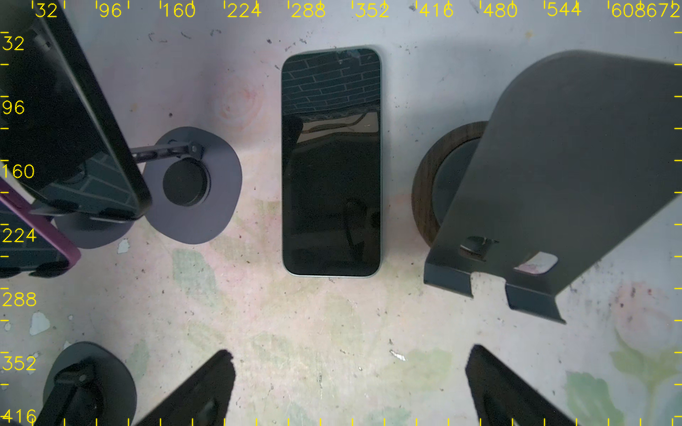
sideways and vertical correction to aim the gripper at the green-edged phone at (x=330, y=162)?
Left by 0.9 centimetres / up by 4.7 centimetres.

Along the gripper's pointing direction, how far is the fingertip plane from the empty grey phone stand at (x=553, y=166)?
Roughly 2.4 centimetres.

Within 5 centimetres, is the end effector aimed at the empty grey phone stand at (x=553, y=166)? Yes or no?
No.

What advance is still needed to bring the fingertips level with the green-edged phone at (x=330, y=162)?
Roughly 10.7 centimetres.

